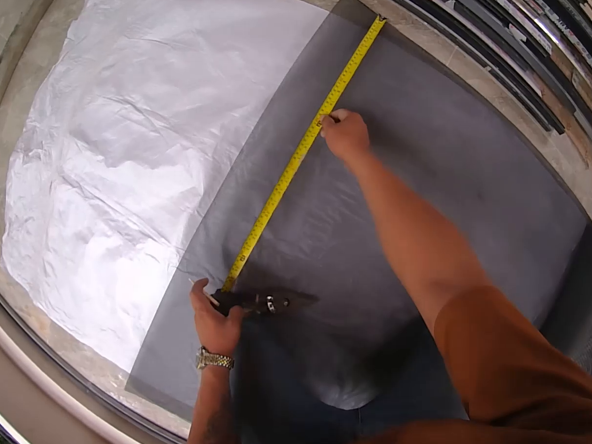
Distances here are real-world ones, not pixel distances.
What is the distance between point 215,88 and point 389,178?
0.423m

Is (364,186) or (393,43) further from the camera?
(393,43)

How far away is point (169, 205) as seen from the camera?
2.006ft

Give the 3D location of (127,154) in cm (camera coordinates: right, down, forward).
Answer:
(-39.2, -14.9, 60.3)

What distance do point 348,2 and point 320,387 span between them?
95.6 centimetres

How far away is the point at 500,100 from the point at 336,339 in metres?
0.737

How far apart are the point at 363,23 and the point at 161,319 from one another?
0.867 m

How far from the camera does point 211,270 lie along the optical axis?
662 mm

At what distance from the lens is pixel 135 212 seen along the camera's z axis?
624 millimetres

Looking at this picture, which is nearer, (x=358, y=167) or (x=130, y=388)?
(x=358, y=167)

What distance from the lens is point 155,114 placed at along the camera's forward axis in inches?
23.61

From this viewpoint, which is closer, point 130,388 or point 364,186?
point 364,186

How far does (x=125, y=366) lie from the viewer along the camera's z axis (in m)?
0.692

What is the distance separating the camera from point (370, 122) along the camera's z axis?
0.609 metres

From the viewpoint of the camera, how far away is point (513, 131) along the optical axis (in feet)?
1.987

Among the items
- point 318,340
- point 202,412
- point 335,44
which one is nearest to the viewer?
point 202,412

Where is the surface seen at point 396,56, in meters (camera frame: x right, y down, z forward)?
(0.233, -0.379, 0.587)

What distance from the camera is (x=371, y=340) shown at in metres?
0.684

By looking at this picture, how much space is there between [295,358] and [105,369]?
59.9 cm

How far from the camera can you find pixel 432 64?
585mm

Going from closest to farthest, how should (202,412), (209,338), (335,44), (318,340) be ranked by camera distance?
(202,412) → (209,338) → (335,44) → (318,340)

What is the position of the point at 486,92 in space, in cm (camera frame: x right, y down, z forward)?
(48.5, -32.1, 59.5)

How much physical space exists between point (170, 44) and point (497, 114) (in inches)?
32.59
